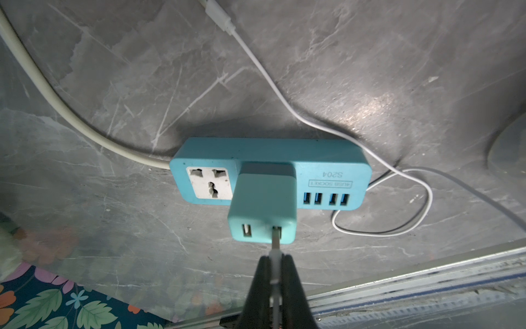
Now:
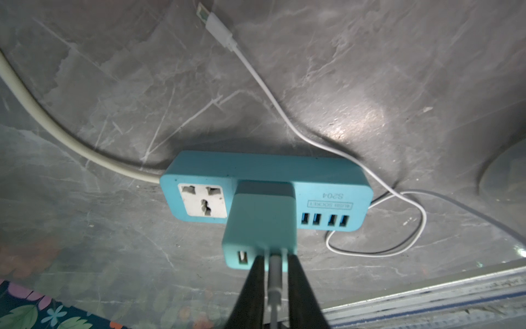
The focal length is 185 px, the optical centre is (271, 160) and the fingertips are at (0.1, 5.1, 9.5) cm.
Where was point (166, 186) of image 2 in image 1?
[175, 170]
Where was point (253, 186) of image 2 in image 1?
[255, 167]
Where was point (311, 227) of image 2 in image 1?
[313, 207]
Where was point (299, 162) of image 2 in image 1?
[299, 143]
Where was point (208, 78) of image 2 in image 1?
[213, 55]
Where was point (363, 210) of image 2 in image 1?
[362, 189]
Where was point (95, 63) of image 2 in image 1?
[106, 46]
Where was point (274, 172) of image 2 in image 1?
[275, 153]
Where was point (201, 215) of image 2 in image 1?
[209, 198]
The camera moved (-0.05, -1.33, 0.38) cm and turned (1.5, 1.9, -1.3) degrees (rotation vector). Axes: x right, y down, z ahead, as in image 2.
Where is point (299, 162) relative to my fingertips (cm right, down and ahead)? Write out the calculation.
Same point in image 1: (299, 143)
Lens distortion: small, but non-square pixels can throw off triangulation
Estimated depth ≈ 14.7 cm
Right of the camera = (x - centre x) * depth / focal length = (299 - 271) * 14.7 / 185 = 2.2 cm
Down from the camera = (y - centre y) * depth / focal length = (162 - 160) * 14.7 / 185 = 0.2 cm
From the fingertips = (right, down, depth) - fingertips = (2.2, 0.2, 14.7) - (0.1, 5.1, 9.5) = (2.1, -4.9, 5.2) cm
Between the fingers? no
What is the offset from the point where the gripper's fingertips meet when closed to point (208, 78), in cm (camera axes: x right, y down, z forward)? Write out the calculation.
Same point in image 1: (213, 55)
Lens distortion: small, but non-square pixels can throw off triangulation
Estimated depth ≈ 12.5 cm
Right of the camera ≈ -4.3 cm
Down from the camera ≈ -5.2 cm
From the fingertips = (right, down, depth) - fingertips = (-4.3, -5.2, 12.5) - (0.1, 5.1, 9.5) = (-4.4, -10.3, 3.0) cm
Between the fingers? no
